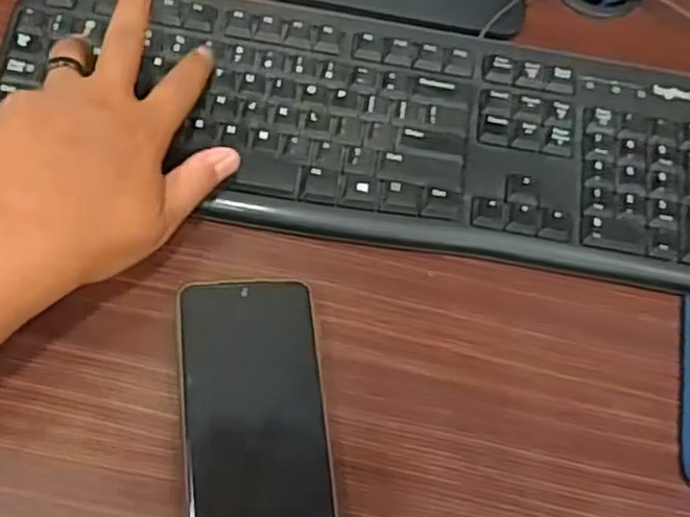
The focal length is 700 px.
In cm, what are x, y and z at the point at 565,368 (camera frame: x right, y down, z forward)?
(12.3, 6.5, 42.5)

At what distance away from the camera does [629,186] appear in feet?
1.503

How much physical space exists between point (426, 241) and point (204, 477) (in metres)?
0.188

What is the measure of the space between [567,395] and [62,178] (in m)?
0.296

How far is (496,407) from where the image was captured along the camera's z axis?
40.3 centimetres

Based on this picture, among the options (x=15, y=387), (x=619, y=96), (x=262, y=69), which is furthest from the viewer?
(x=619, y=96)

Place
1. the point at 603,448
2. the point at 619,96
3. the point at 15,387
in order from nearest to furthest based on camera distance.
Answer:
1. the point at 15,387
2. the point at 603,448
3. the point at 619,96

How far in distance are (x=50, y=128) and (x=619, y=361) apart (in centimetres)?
33.7

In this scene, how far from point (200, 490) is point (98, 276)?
0.391 ft

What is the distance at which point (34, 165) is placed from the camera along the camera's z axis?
0.306 m

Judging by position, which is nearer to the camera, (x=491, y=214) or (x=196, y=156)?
(x=196, y=156)

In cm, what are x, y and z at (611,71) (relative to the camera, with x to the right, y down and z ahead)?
(16.1, -11.4, 49.8)

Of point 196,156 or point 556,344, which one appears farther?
point 556,344

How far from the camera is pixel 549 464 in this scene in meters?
0.393

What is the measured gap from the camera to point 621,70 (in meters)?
0.498

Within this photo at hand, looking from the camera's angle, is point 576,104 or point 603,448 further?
point 576,104

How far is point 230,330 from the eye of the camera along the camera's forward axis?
0.375m

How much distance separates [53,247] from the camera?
0.302 meters

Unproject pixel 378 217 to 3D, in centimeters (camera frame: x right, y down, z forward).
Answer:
(1.7, -2.2, 42.3)

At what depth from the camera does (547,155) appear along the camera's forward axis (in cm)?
45.9

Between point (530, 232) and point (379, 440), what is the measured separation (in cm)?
15.2

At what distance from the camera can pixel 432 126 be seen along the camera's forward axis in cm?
45.1

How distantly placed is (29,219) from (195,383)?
121 mm
